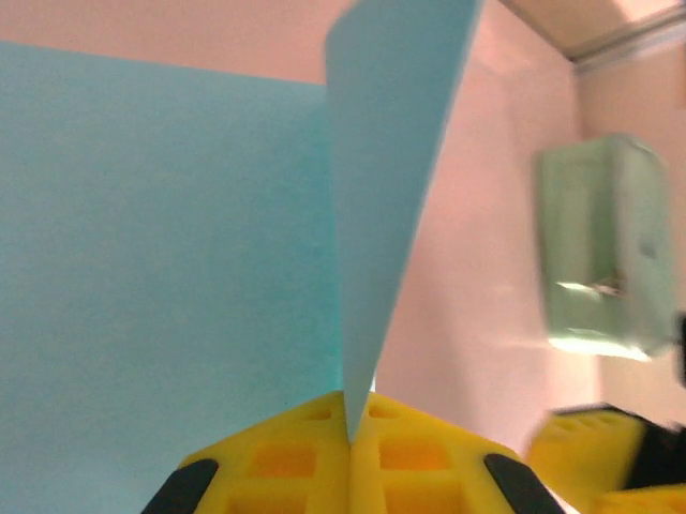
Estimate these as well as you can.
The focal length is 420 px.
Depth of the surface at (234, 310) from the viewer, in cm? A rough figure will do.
23
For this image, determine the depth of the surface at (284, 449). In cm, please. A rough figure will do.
7
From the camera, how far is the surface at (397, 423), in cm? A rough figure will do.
7
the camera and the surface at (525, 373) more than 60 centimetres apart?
No
